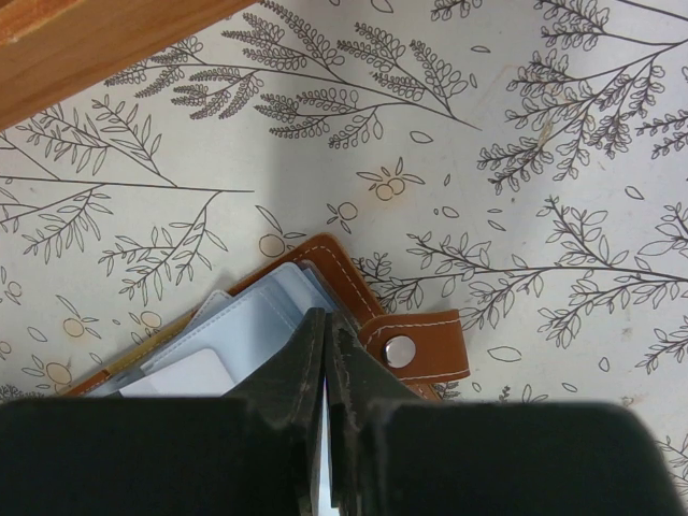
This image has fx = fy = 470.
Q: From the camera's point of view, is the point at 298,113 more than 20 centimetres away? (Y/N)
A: N.
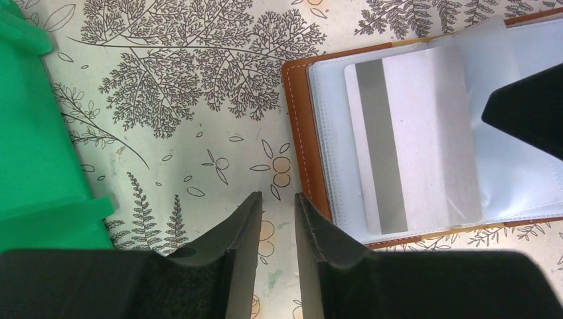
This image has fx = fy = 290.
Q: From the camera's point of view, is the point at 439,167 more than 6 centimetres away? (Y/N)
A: Y.
